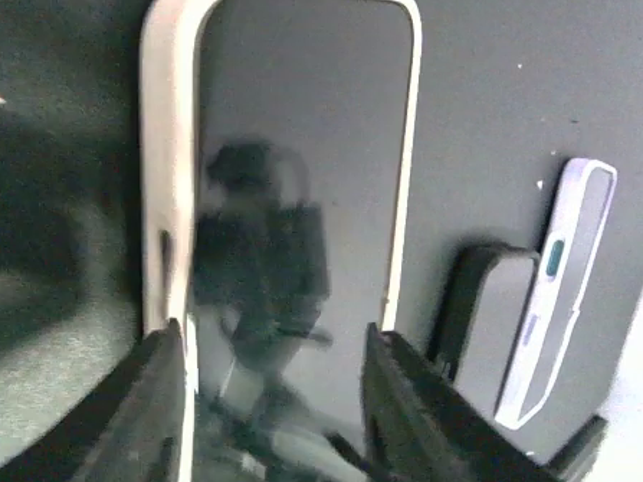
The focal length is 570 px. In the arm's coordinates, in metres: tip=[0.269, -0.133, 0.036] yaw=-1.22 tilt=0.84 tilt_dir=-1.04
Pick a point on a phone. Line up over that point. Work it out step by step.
Phone: pixel (587, 186)
Spot straight below the gripper: (208, 323)
Error right in the picture ≈ 0.250 m
Error up in the picture ≈ -0.037 m (measured in the arm's xy plane; from this camera angle, the point appears above the landing spot)
Picture right, in the arm's axes = (cos(yaw), sin(yaw)) = (cos(-1.22), sin(-1.22)) = (0.344, -0.939)
Picture up, in the arm's axes = (-sin(yaw), cos(yaw)) = (0.939, 0.344)
Move = error right * picture right + error up * picture up = 0.250 * (0.344, -0.939) + (-0.037) * (0.939, 0.344) = (0.051, -0.247) m
Target = tip + move = (0.269, -0.133) + (0.051, -0.247) = (0.320, -0.380) m
Length of the move = sqrt(0.051^2 + (-0.247)^2) = 0.252 m
Already lined up (within 0.02 m)? 0.252 >= 0.02, so no
